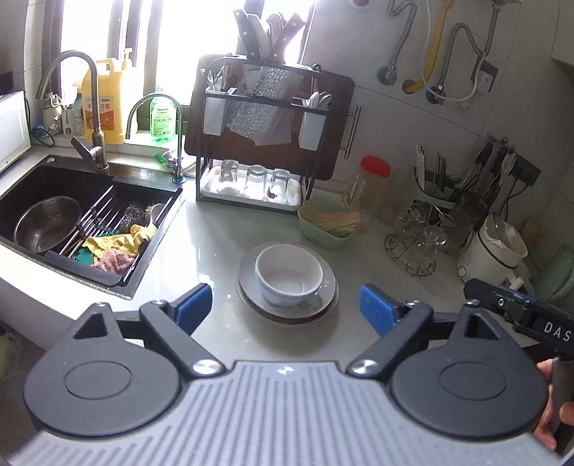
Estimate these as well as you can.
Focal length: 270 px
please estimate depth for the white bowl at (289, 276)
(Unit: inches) I'd say 21.1 in.
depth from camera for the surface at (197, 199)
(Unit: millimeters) Depth: 705 mm.
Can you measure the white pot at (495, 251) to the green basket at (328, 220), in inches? 18.7 in or so.
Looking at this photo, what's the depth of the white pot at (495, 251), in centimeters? It's roughly 56.5 cm from the lens.
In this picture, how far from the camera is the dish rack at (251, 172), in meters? Around 0.716 m.
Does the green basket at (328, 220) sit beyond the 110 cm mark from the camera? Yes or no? No
